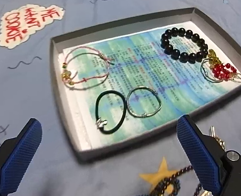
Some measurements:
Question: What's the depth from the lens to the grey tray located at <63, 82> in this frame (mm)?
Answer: 251

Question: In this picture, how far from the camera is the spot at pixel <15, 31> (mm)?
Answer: 308

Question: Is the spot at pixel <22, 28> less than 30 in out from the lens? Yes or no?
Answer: yes

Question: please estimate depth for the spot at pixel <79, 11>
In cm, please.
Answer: 35.4

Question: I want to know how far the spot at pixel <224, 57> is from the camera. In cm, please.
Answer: 28.9

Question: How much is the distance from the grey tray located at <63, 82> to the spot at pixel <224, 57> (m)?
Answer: 0.279

